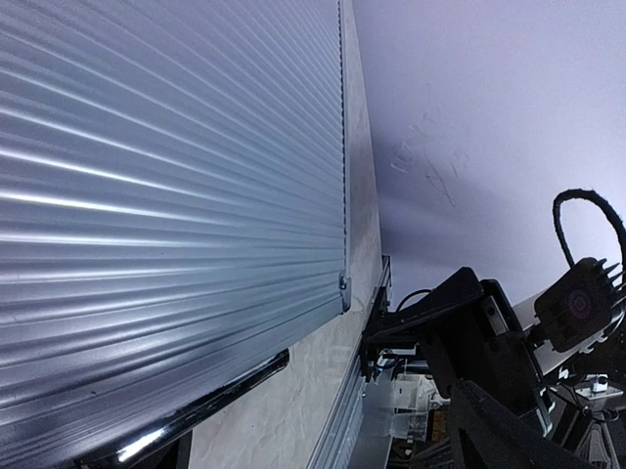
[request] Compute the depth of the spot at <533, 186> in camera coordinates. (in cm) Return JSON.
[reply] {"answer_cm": 59.0}
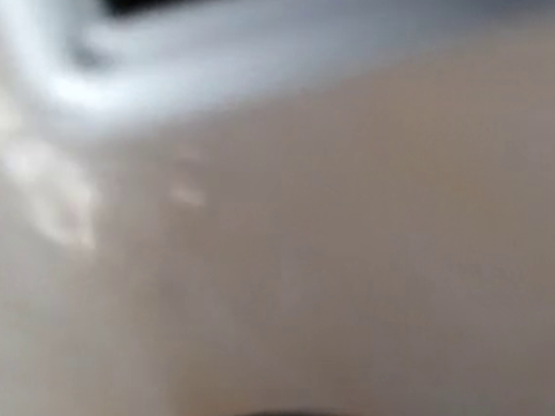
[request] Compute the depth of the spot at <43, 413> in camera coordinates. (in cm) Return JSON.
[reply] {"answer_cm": 9.4}
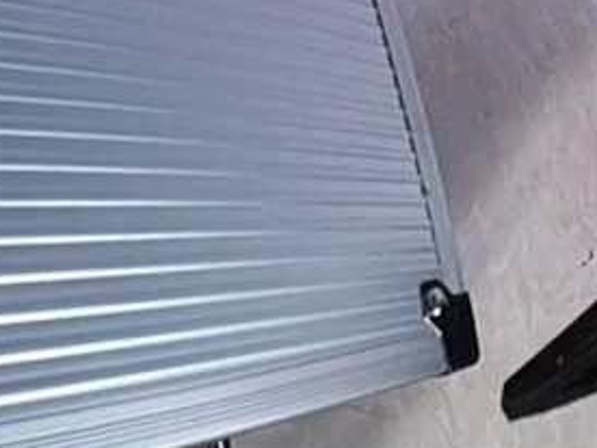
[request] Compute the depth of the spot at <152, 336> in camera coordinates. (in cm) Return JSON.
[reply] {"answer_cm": 10.5}
